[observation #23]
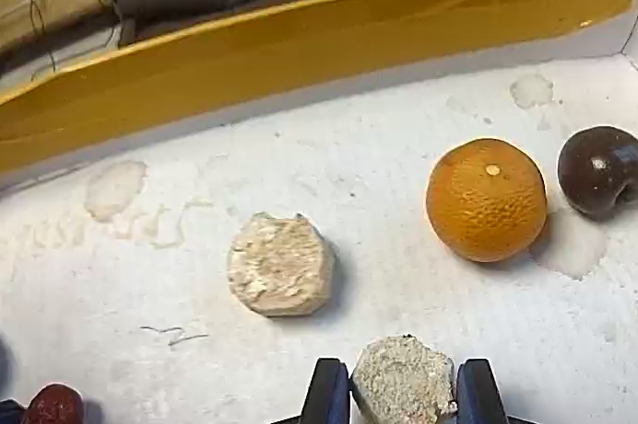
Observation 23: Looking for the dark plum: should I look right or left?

right

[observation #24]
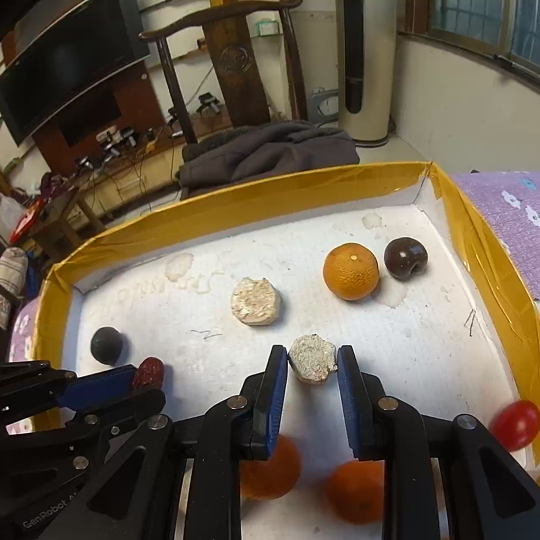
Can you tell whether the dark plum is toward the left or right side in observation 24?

right

